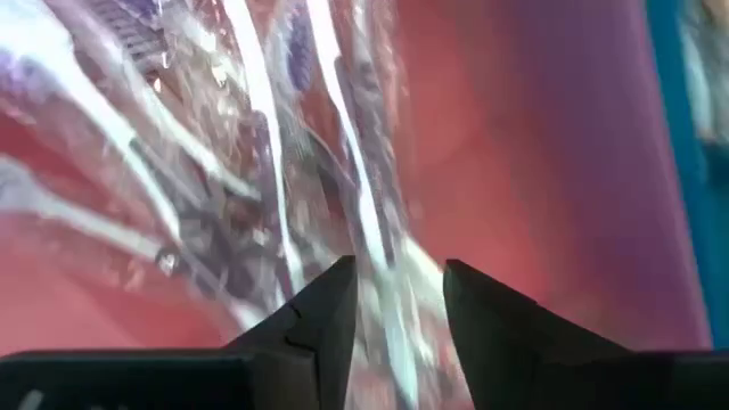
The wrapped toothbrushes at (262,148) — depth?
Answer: 12.6 centimetres
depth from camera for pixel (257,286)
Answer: 13.5 centimetres
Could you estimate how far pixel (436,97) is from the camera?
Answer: 14.5 centimetres
